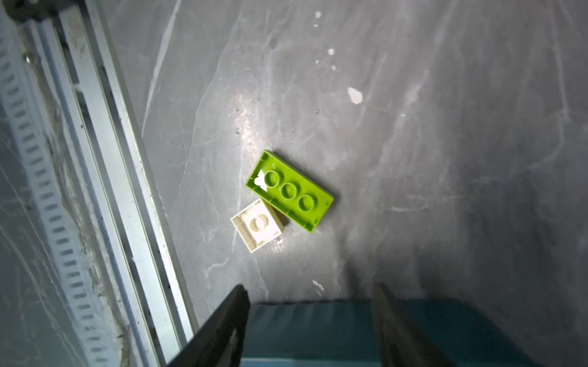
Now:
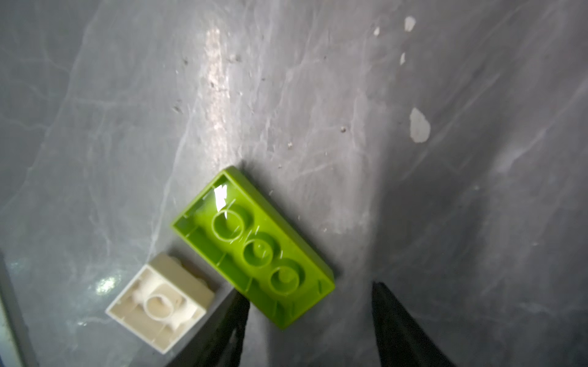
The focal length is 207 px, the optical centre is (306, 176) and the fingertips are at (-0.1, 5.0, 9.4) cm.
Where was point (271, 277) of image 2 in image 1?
[298, 203]
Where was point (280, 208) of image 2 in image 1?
[297, 165]
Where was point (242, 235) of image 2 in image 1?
[279, 183]
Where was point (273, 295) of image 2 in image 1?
[302, 216]
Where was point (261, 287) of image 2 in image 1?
[295, 212]
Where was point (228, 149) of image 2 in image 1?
[264, 143]
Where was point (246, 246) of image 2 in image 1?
[282, 187]
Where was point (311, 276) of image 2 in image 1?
[320, 198]
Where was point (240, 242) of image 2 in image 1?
[279, 186]
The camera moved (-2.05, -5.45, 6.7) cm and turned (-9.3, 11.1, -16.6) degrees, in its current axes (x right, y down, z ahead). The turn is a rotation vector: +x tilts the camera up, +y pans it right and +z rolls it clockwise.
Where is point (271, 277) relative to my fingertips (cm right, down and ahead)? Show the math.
Match in image 1: (298, 203)
Lens distortion: small
With the camera's turn undone = (298, 203) rotated by (9.3, -11.1, 16.6) degrees = (255, 161)
Disparity in y = 161 - 277 = -116 px
Pixels from centre = 161 - 176 = -15 px
Depth = (focal length * move down - pixels from centre * move ahead) / disparity = (207 * (-5.45) - (-15) * 6.7) / (-116) = (-1128.15 - (-100.5)) / (-116) = -1027.65 / (-116) = 8.9 cm
Right of the camera: about -1.5 cm
Down from the camera: about 4.1 cm
Offset = (right, down, depth) - fingertips = (-1.5, 4.1, 8.9) - (-0.1, 5.0, 9.4) = (-1.4, -0.9, -0.5) cm
Between the fingers? maybe
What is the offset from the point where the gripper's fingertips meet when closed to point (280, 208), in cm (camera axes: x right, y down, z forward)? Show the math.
Match in image 1: (297, 165)
Lens distortion: small
With the camera's turn undone = (297, 165) rotated by (9.3, -11.1, 16.6) degrees = (265, 122)
Disparity in y = 122 - 208 = -86 px
Pixels from centre = 122 - 176 = -54 px
Depth = (focal length * move down - pixels from centre * move ahead) / disparity = (207 * (-5.45) - (-54) * 6.7) / (-86) = (-1128.15 - (-361.8)) / (-86) = -766.35 / (-86) = 8.9 cm
Right of the camera = (x - centre x) * depth / focal length = (280 - 306) * 8.9 / 207 = -1.1 cm
Down from the camera = (y - centre y) * depth / focal length = (208 - 176) * 8.9 / 207 = 1.4 cm
Offset = (right, down, depth) - fingertips = (-1.1, 1.4, 8.9) - (-0.1, 5.0, 9.4) = (-1.0, -3.6, -0.5) cm
Between the fingers? no
